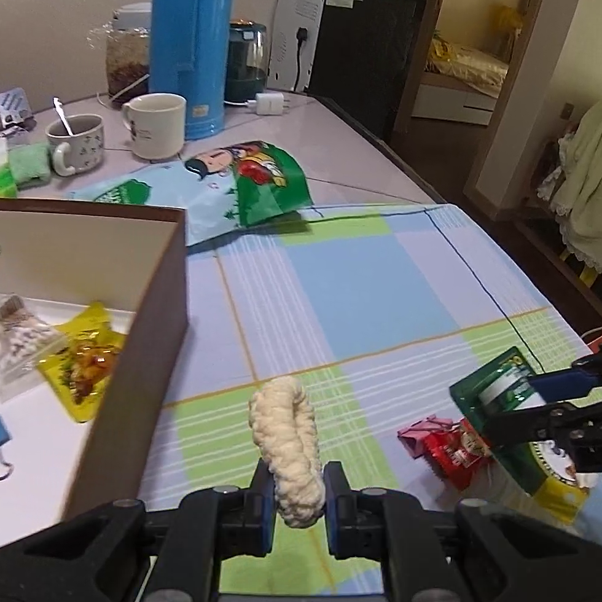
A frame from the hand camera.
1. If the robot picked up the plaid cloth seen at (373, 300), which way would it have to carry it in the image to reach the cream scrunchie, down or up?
down
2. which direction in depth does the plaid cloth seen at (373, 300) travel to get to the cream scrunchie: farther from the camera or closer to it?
closer
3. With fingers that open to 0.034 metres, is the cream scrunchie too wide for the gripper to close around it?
no
